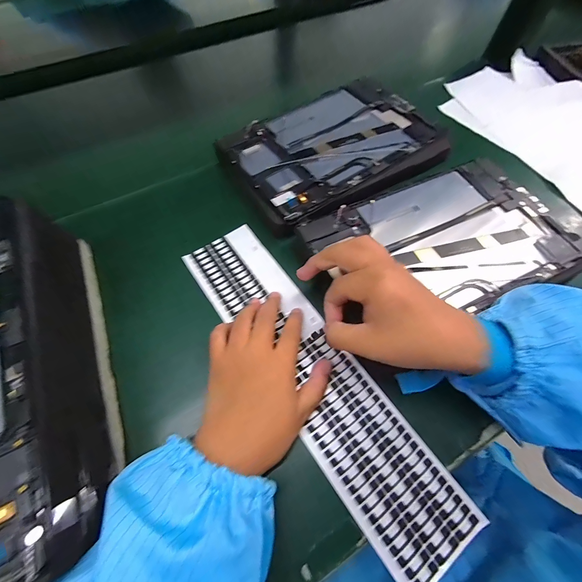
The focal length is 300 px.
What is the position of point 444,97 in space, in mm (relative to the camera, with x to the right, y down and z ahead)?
(224, -284, 434)

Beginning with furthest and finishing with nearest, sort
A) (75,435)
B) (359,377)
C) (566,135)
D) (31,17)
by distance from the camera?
(31,17) → (566,135) → (359,377) → (75,435)

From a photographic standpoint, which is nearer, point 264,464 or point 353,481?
point 264,464

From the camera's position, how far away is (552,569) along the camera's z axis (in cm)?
18.3

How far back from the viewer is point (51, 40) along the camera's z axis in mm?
693

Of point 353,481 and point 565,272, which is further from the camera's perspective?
point 565,272

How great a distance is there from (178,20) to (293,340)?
0.931 meters

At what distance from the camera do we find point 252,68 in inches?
31.55

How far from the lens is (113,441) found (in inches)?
8.32

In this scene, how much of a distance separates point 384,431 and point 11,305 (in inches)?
10.53

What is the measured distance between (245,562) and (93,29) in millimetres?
1044

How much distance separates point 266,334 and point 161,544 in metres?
0.132

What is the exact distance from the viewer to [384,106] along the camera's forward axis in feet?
1.242

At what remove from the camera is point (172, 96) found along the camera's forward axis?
2.598 ft

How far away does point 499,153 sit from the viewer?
384 millimetres

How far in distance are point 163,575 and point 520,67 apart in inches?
27.01

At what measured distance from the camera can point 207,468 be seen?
6.94 inches

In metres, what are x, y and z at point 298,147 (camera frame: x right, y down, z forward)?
(0.009, -0.164, 0.339)

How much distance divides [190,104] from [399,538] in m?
0.978

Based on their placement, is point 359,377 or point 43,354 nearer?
point 43,354

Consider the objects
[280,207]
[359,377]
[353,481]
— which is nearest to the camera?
[353,481]

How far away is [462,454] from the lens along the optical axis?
226 mm

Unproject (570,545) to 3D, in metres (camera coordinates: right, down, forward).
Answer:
(0.178, 0.162, 0.188)
